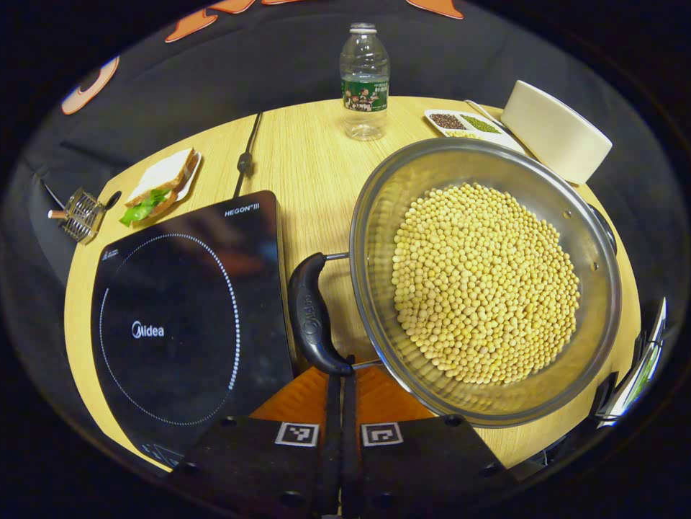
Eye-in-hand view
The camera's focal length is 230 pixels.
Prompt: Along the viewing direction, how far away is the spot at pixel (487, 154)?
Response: About 0.170 m.

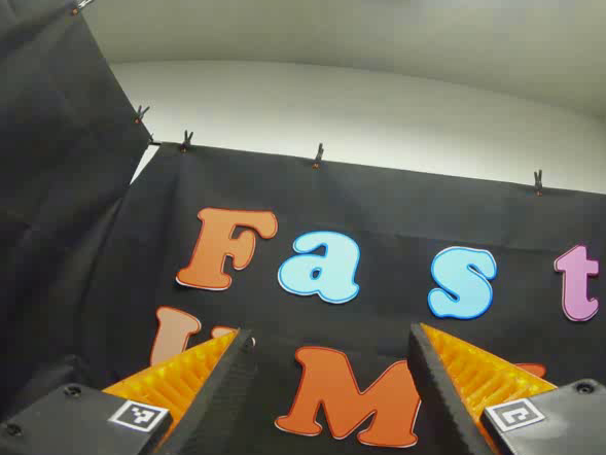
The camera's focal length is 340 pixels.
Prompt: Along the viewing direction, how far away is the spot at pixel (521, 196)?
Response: About 0.593 m.

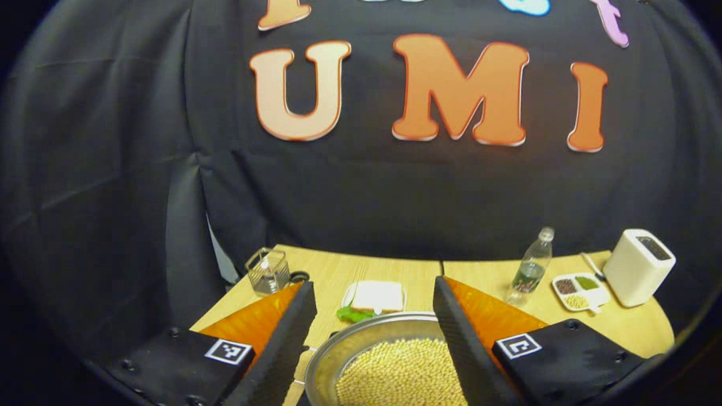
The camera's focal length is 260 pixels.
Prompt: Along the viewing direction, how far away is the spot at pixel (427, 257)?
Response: About 0.707 m.

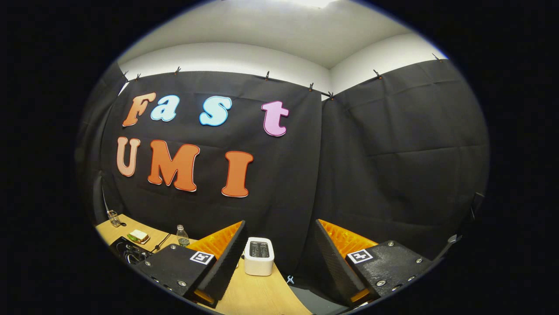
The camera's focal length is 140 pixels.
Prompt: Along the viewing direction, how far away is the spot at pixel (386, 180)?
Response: About 0.520 m.

